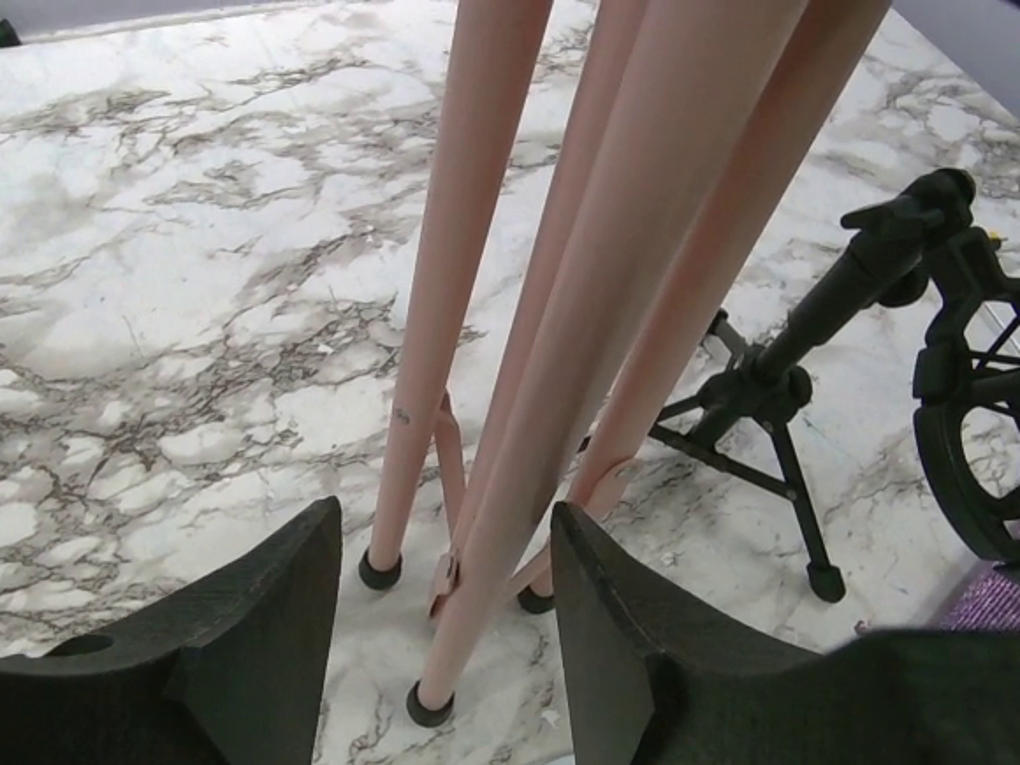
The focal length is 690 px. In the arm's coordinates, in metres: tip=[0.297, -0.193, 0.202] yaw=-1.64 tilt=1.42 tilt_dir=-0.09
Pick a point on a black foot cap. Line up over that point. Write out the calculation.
Black foot cap: pixel (422, 716)
Where the gripper would land: (398, 685)
Offset right in the image ≈ 0.010 m
Offset up in the image ≈ -0.014 m
Image right, in the arm's axes = (cos(yaw), sin(yaw)) = (cos(-1.64), sin(-1.64)) = (-0.069, -0.998)
Image up, in the arm's axes = (-sin(yaw), cos(yaw)) = (0.998, -0.069)
Move = offset right * image right + offset up * image up = 0.010 * (-0.069, -0.998) + (-0.014) * (0.998, -0.069) = (-0.015, -0.009) m
Target = tip + move = (0.297, -0.193) + (-0.015, -0.009) = (0.282, -0.202) m
Length of the move = sqrt((-0.015)^2 + (-0.009)^2) = 0.017 m
Lined up before the move (within 0.02 m)? 0.017 < 0.02, so yes
